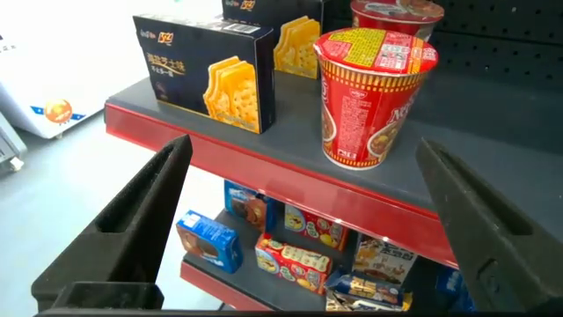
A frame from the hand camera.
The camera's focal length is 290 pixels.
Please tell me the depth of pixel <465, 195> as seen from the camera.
9.2 cm
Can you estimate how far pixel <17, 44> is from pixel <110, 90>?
60.2 cm
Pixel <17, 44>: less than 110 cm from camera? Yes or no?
no
